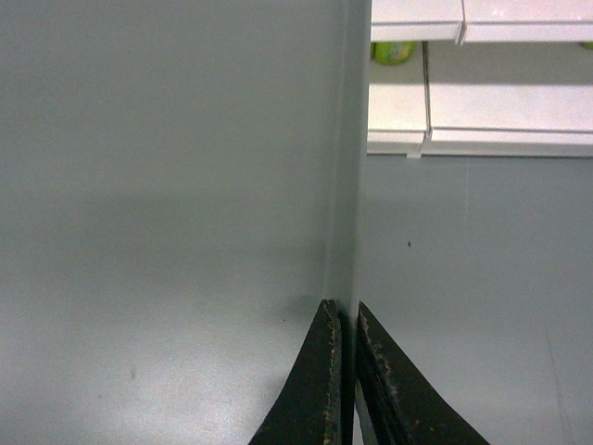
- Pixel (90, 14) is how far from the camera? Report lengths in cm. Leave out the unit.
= 16.1
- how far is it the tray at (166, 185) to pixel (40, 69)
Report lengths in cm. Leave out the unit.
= 8.6
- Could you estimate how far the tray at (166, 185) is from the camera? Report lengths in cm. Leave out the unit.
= 12.3
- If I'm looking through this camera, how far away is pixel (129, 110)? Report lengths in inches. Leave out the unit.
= 5.4
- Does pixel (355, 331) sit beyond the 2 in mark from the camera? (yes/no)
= Yes
